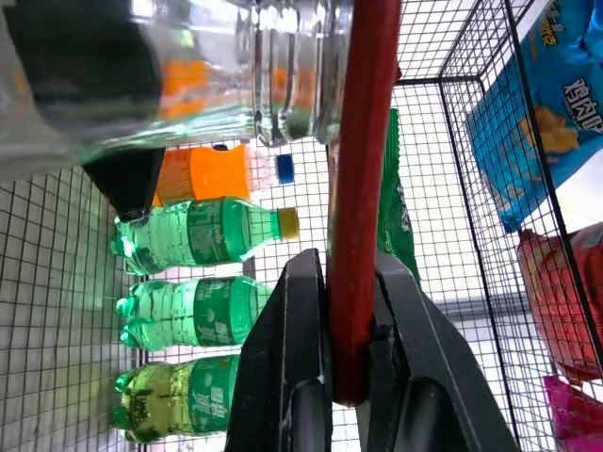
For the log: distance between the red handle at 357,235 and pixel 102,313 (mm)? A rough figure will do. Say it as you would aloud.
two hundred ninety-nine millimetres
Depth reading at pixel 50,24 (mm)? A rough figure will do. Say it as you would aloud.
sixty-three millimetres
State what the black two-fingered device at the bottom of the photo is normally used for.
gripping and picking up objects
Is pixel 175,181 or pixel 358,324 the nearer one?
pixel 358,324
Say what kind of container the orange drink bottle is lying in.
a wire mesh basket
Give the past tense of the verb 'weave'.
wove
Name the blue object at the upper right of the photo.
a snack bag
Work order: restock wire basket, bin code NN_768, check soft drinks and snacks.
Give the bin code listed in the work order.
The bin code is NN_768.
